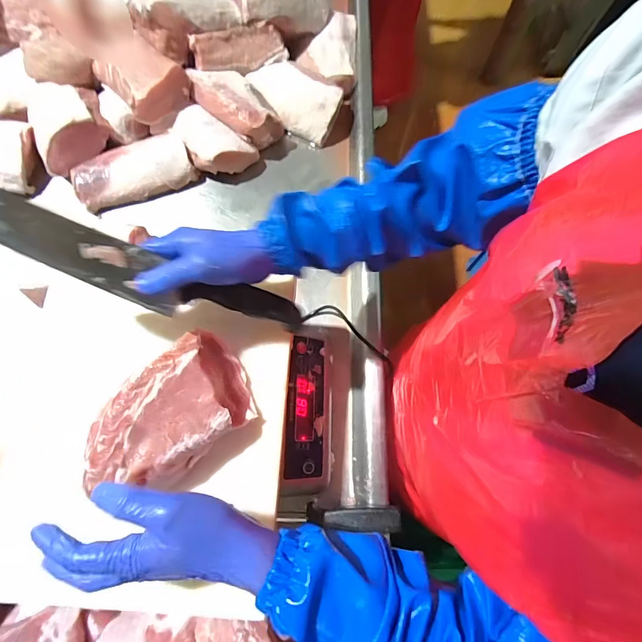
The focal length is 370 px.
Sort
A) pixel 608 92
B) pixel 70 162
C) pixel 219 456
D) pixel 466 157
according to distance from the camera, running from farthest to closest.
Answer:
pixel 70 162 > pixel 219 456 > pixel 466 157 > pixel 608 92

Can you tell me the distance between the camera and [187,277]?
32.8 cm

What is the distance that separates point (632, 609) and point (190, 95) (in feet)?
2.658

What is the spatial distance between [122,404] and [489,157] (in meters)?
0.386

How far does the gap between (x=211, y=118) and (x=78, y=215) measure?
28.6cm

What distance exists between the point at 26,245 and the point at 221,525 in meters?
0.270

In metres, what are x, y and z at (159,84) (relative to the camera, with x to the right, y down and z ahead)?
(-0.263, -0.385, 0.602)

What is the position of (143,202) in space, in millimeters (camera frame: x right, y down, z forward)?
(-314, -210, 655)

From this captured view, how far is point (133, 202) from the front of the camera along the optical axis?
650mm

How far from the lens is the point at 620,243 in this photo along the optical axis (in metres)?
0.169

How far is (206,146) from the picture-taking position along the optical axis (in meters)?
0.637

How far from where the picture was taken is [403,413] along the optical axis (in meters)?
0.430

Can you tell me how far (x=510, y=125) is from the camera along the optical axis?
29.3 cm

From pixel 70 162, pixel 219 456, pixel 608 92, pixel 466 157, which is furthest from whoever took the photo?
pixel 70 162

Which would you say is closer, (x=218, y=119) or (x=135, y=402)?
(x=135, y=402)

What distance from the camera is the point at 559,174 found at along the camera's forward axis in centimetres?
21.8

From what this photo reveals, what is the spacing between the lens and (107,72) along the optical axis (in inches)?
24.52

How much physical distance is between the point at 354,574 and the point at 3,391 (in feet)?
1.957

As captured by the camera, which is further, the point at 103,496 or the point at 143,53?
the point at 143,53

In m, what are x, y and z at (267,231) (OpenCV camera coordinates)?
(-0.051, -0.084, 0.347)

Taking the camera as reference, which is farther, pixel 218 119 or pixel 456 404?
pixel 218 119

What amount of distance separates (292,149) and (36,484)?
2.168ft

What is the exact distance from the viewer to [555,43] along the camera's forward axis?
1620mm
